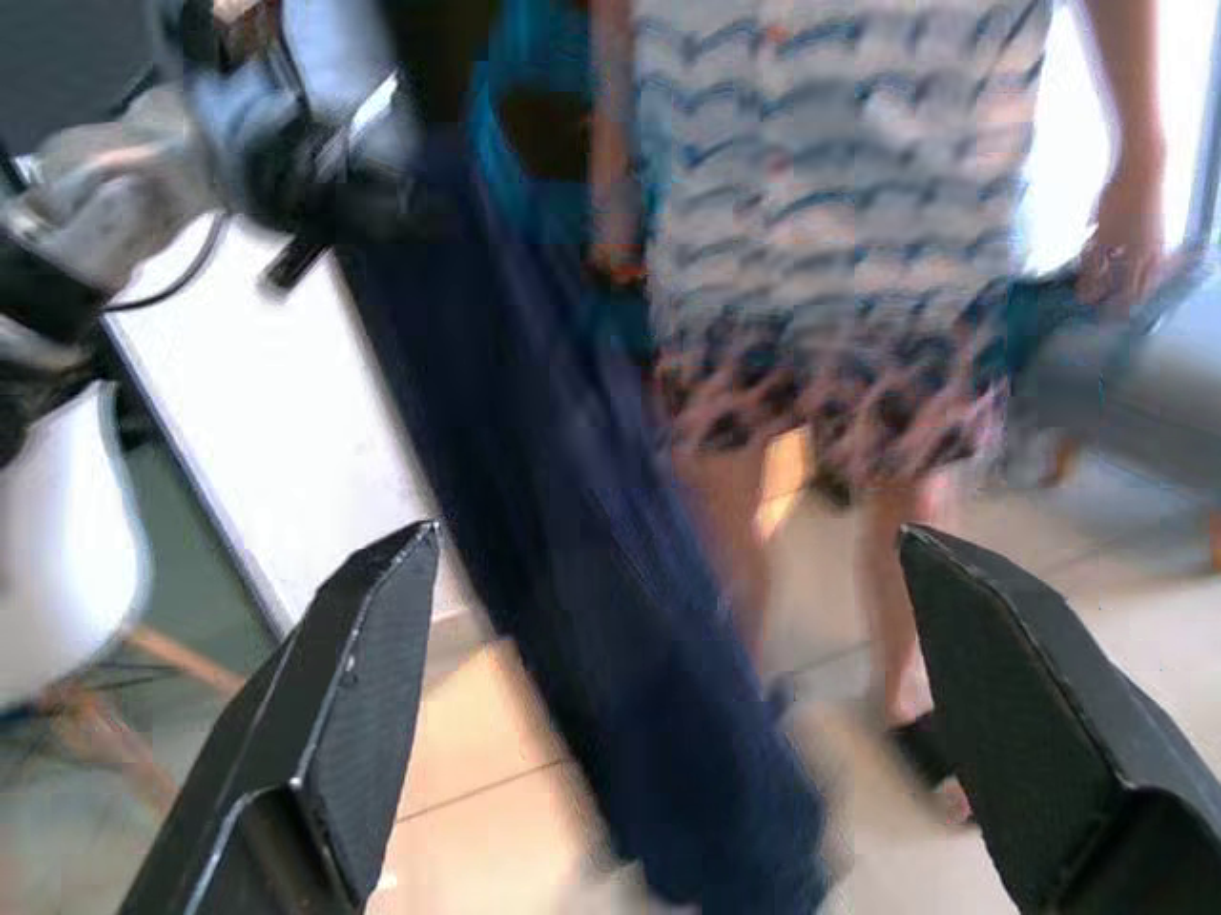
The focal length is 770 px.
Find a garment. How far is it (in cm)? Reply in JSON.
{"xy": [836, 143], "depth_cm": 66.8}
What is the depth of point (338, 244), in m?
0.350
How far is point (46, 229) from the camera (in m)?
0.348
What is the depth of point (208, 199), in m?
0.362
